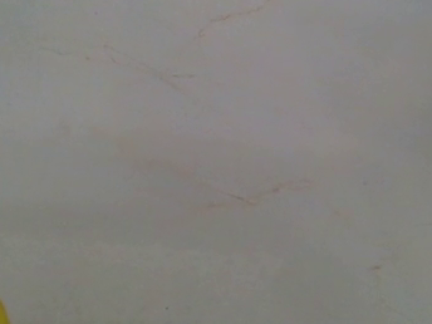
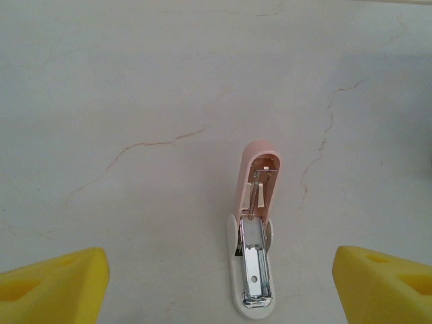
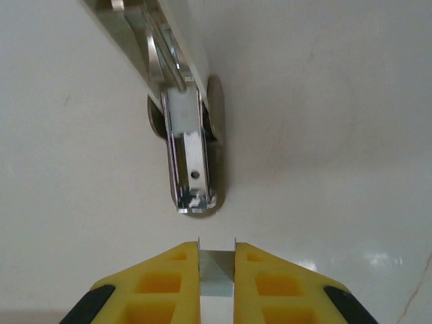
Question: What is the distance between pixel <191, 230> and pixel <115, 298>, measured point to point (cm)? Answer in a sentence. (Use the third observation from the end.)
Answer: The segment joining pixel <191, 230> and pixel <115, 298> has a length of 3.0 cm.

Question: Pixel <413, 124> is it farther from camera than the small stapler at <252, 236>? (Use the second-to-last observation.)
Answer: Yep.

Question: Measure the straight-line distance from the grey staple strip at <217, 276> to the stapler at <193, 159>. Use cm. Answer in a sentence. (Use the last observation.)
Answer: The vector from the grey staple strip at <217, 276> to the stapler at <193, 159> has a length of 4.9 cm.

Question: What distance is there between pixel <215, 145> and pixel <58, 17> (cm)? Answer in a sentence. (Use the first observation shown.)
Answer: The vector from pixel <215, 145> to pixel <58, 17> has a length of 7.1 cm.

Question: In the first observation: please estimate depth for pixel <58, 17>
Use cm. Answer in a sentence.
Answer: Relative to the camera, pixel <58, 17> sits at a depth of 17.3 cm.

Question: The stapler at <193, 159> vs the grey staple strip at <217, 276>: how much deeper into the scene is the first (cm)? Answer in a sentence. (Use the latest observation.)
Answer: The extra depth of the stapler at <193, 159> over the grey staple strip at <217, 276> is 2.7 cm.

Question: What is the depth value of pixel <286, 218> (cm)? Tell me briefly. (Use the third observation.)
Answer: The z-distance from the camera to pixel <286, 218> is 12.9 cm.

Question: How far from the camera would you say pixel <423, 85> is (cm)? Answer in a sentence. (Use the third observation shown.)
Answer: Seen from the camera, pixel <423, 85> lies at a depth of 10.7 cm.

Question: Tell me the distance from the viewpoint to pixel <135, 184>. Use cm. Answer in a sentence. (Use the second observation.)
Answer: The estimated depth of pixel <135, 184> from the camera is 20.8 cm.

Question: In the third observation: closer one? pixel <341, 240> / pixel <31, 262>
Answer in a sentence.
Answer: The nearer to the camera, of pixel <341, 240> and pixel <31, 262>, is pixel <341, 240>.

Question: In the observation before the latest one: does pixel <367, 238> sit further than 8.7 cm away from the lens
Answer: Yep.

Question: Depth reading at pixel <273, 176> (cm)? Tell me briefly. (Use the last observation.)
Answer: The depth of pixel <273, 176> is 12.6 cm.

